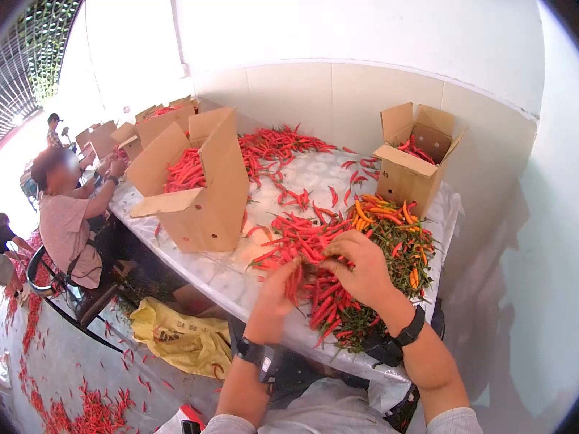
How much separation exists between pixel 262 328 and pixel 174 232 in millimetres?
294

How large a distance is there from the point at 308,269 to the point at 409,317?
0.186 m

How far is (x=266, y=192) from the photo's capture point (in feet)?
2.198

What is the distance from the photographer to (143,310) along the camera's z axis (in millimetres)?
800

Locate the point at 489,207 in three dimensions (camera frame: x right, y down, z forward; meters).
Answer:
(0.876, -0.051, 0.675)

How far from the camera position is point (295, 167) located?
30.18 inches

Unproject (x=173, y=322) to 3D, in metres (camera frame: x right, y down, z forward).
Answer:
(-0.506, 0.461, 0.797)

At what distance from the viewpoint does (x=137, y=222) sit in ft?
2.050

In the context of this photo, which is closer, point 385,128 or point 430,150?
point 385,128

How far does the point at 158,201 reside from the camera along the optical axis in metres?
0.353

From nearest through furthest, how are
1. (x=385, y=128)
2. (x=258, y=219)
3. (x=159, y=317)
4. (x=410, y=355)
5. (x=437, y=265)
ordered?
1. (x=410, y=355)
2. (x=437, y=265)
3. (x=385, y=128)
4. (x=258, y=219)
5. (x=159, y=317)

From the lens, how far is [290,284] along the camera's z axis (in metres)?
0.362

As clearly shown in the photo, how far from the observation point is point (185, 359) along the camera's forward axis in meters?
0.831

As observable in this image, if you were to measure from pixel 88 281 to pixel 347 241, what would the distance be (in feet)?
3.571

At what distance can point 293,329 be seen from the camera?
35.5cm

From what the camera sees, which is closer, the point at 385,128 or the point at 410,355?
the point at 410,355

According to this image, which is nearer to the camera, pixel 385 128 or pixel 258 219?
pixel 385 128

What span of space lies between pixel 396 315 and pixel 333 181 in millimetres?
483

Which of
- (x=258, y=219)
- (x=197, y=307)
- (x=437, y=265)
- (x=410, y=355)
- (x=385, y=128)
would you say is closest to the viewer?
(x=410, y=355)

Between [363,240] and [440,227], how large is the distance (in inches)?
14.82

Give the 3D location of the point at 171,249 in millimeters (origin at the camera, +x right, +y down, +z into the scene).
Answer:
(-314, 85, 528)

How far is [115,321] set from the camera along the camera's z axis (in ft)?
3.247

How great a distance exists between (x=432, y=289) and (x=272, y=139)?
0.796 meters
